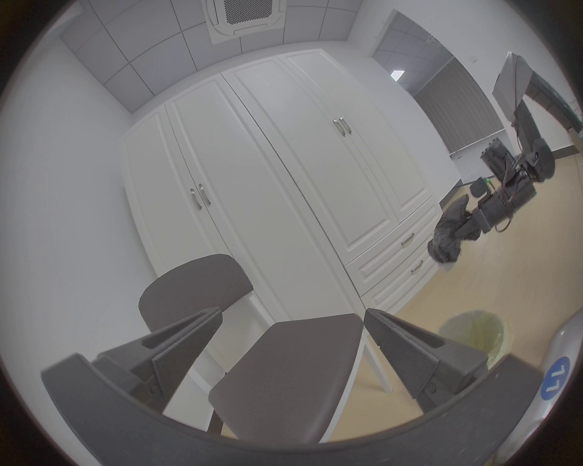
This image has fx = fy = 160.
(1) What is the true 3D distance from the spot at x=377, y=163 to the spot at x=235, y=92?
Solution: 0.880 m
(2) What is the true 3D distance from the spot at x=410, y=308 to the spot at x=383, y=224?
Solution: 0.512 m
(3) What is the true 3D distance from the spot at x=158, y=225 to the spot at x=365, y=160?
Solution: 1.082 m
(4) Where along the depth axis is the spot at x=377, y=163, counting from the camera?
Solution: 0.742 m
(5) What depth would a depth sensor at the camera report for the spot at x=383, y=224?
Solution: 0.733 m
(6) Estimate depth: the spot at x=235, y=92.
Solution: 0.666 m
